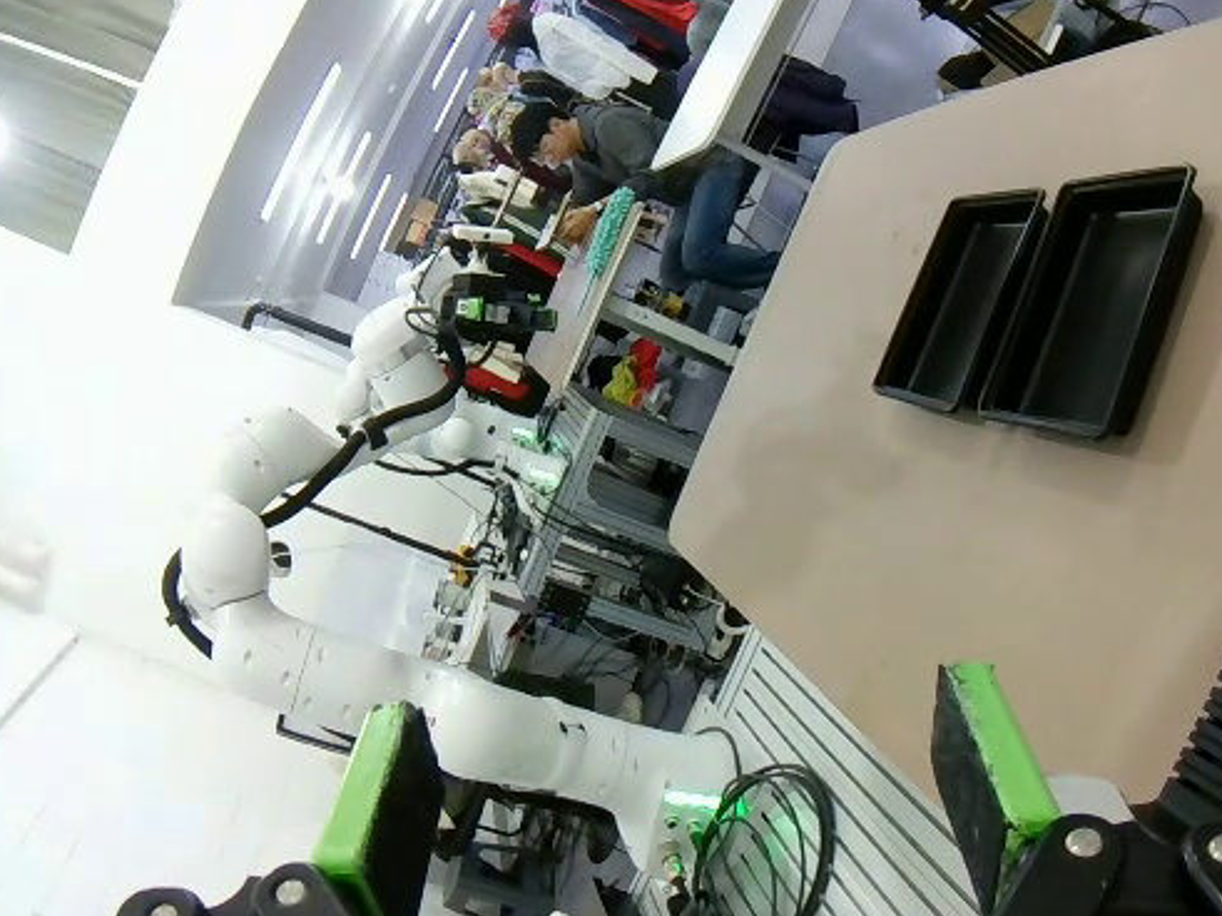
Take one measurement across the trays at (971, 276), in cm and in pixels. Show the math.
Real size ~ 19.3 cm
Opposite edges: (919, 404), (1006, 192)
Size in pixels = sqrt((1006 - 919)**2 + (404 - 192)**2) = 229 px
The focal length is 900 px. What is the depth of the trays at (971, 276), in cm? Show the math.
Depth = focal length * real size / size in pixels = 900 * 19.3 / 229 = 75.9 cm
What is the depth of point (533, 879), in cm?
360.4
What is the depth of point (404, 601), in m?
2.70
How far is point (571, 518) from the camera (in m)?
2.66
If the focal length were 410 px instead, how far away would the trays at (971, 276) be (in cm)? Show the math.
Depth = focal length * real size / size in pixels = 410 * 19.3 / 229 = 34.6 cm
